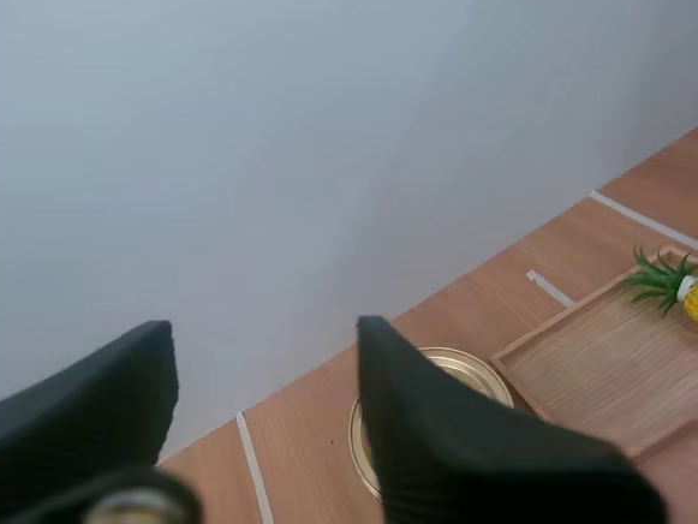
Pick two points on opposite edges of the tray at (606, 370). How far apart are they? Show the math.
Physical span ≈ 16.2 cm
Opposite edges: (570, 306), (659, 442)
Span in the image = √((659 − 570)² + (442 − 306)²) = 163 px
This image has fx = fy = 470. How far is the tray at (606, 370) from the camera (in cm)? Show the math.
Distance from the camera = focal length × physical span / span in the image = 470 × 16.2 / 163 = 46.7 cm
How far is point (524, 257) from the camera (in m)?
0.66
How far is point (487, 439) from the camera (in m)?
0.06
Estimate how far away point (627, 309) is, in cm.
53.4
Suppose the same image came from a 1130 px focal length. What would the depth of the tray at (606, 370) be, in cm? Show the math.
Distance from the camera = focal length × physical span / span in the image = 1130 × 16.2 / 163 = 112.3 cm
